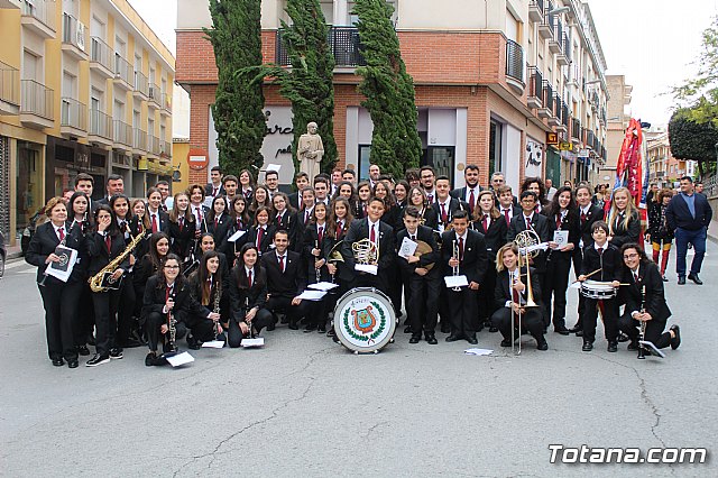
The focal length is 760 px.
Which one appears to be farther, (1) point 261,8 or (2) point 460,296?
(1) point 261,8

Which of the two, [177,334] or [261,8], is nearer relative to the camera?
[177,334]

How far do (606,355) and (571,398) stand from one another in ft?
6.26

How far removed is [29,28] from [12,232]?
7.21 metres

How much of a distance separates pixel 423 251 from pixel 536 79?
76.8 ft

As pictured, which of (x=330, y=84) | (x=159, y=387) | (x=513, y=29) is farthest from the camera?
(x=513, y=29)

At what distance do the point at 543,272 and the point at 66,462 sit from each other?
616 centimetres

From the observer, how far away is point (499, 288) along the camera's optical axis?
8.77 meters

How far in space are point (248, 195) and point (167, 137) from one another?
39686mm

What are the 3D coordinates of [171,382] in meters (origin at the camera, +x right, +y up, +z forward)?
(-1.78, -1.35, 7.20)

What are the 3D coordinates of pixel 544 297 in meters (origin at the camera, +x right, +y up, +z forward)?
(2.33, -0.74, 9.58)

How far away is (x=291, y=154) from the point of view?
2331cm

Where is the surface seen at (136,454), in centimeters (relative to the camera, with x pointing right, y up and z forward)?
(-152, -147, 519)

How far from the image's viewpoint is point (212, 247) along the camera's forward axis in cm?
919

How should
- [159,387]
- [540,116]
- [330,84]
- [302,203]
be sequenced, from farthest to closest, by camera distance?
[540,116] → [330,84] → [302,203] → [159,387]

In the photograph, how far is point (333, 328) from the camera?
8758 millimetres

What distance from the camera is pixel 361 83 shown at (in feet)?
69.8

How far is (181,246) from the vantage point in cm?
1025

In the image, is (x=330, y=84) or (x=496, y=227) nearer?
(x=496, y=227)

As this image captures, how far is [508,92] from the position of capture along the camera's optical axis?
25.1m

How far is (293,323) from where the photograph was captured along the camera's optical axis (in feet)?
32.3

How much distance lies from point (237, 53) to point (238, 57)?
13 centimetres

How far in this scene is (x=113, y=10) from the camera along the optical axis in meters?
36.0
